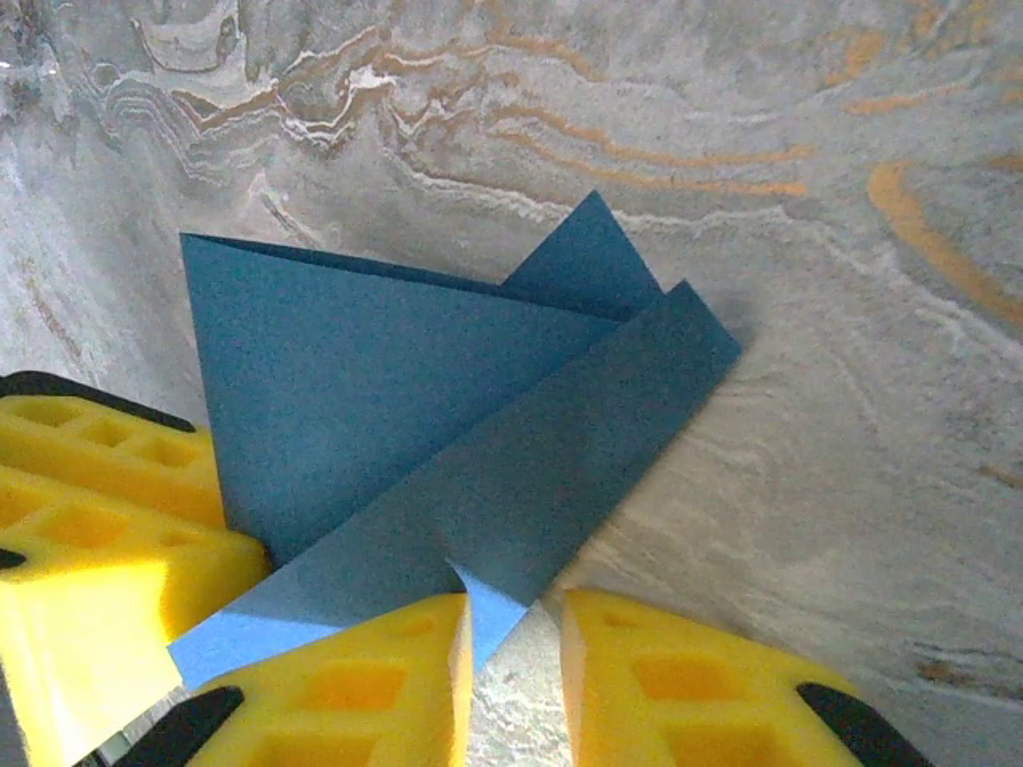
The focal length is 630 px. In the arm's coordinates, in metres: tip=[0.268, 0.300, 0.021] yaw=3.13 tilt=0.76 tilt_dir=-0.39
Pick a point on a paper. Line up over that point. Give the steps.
Paper: pixel (370, 385)
Going straight down, the gripper lands at: (520, 620)
Gap right in the picture ≈ -0.018 m
Gap up in the picture ≈ 0.036 m
Picture right, in the arm's axes = (cos(yaw), sin(yaw)) = (cos(3.13), sin(3.13)) = (-1.000, 0.012)
Picture up, in the arm's axes = (-sin(yaw), cos(yaw)) = (-0.012, -1.000)
Move = gap right × picture right + gap up × picture up = -0.018 × (-1.000, 0.012) + 0.036 × (-0.012, -1.000) = (0.018, -0.036) m
Target = tip + move = (0.268, 0.300) + (0.018, -0.036) = (0.286, 0.264) m
Length of the move = √(0.018² + (-0.036)²) = 0.040 m
Lined up before moving (within 0.02 m)? 0.040 ≥ 0.02, so no
